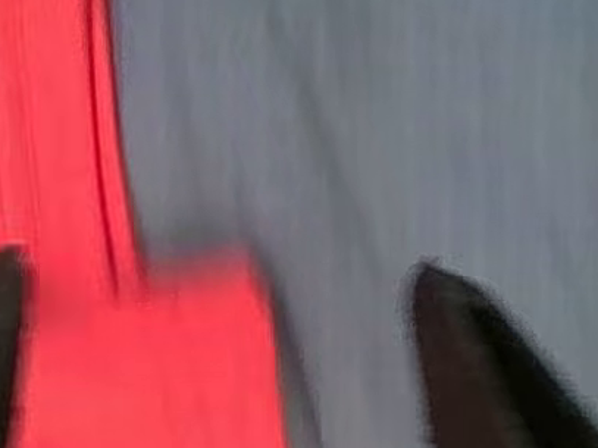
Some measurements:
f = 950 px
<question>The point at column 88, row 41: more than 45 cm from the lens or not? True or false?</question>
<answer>False</answer>
